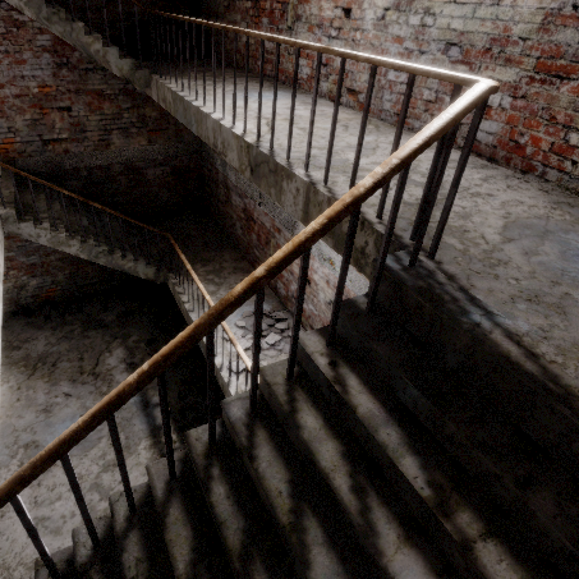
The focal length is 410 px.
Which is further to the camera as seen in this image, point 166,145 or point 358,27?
point 166,145

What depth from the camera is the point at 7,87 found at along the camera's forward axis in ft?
21.5

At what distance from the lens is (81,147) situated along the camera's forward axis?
773 centimetres

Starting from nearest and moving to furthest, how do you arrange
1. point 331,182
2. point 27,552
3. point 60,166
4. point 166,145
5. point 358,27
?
point 331,182, point 358,27, point 27,552, point 60,166, point 166,145

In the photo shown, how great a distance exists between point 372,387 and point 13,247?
894cm

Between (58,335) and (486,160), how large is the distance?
28.2ft

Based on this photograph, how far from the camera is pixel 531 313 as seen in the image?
1.78m

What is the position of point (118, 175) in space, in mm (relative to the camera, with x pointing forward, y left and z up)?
(8423, 3732, 2481)

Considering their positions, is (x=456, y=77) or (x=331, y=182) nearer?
(x=456, y=77)

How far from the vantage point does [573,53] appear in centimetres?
269

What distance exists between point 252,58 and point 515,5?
13.8 feet

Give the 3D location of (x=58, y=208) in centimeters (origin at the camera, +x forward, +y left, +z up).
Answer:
(683, 412, 144)

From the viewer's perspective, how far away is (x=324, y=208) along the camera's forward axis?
2.65m

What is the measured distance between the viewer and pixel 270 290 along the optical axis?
7.53 m

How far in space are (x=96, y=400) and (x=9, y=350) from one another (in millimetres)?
2444

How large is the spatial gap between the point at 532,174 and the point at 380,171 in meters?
2.15

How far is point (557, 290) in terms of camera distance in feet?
6.37

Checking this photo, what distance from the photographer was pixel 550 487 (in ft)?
4.65

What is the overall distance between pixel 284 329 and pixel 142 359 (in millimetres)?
3427

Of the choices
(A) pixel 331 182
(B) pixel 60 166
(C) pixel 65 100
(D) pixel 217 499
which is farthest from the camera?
(B) pixel 60 166

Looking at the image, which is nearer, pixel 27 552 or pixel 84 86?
pixel 27 552

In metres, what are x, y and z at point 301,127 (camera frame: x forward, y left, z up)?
(3.82, -0.10, 1.55)

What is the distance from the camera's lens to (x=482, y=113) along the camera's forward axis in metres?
1.65
